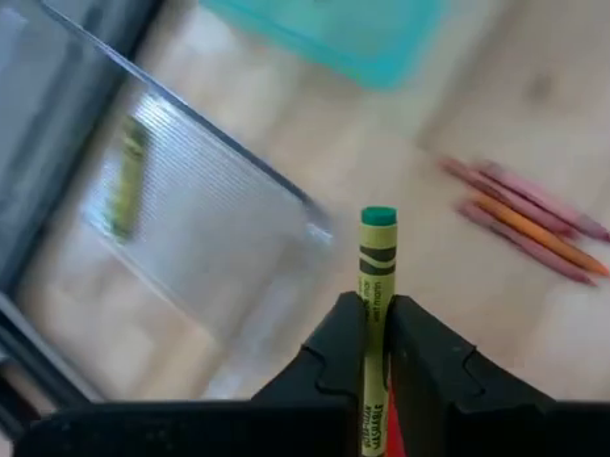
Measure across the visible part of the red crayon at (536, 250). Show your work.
Physical span ≈ 9.2 cm
Edges: (459, 203), (592, 285)
Apparent span = √((592 - 459)² + (285 - 203)²) = 156 px
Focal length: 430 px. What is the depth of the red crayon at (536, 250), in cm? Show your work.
Distance = focal length × physical span / apparent span = 430 × 9.2 / 156 = 25.4 cm
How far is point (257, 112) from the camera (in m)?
0.31
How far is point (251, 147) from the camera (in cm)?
31.3
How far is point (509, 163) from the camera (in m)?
0.26
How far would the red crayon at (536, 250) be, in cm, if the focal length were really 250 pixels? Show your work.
Distance = focal length × physical span / apparent span = 250 × 9.2 / 156 = 14.7 cm
